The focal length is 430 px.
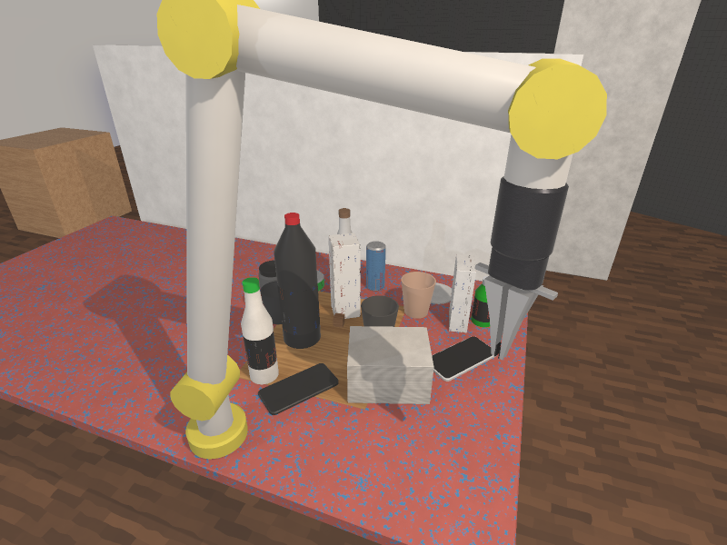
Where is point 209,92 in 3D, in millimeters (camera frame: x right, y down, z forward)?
(-157, -184, 434)

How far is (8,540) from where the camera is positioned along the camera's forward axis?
122.2 centimetres

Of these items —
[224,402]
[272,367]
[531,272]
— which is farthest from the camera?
[272,367]

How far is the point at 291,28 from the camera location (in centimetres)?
39.5

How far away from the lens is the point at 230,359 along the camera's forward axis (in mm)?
721

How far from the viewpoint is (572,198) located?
2355 millimetres

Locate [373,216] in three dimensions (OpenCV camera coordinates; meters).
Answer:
(0.032, -0.187, 1.426)

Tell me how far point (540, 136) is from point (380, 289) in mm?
844

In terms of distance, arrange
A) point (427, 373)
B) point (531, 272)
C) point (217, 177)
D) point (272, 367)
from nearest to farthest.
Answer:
point (531, 272)
point (217, 177)
point (427, 373)
point (272, 367)

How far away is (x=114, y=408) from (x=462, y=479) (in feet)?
2.171

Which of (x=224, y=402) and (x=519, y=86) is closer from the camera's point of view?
(x=519, y=86)

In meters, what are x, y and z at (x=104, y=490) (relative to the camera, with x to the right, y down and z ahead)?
(-0.824, 0.694, 1.356)

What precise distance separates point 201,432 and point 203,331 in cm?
23.6

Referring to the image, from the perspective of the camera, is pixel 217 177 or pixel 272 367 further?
pixel 272 367

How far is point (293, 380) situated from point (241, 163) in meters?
0.923

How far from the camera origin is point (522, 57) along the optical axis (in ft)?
3.506

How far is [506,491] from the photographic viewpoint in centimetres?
67.8

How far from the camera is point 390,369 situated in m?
0.791

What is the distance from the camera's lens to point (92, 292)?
1187 mm

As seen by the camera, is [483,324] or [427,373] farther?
[483,324]

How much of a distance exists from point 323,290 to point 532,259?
81.5 centimetres

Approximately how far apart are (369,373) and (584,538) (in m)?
0.962

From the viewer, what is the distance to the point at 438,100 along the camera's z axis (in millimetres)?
391
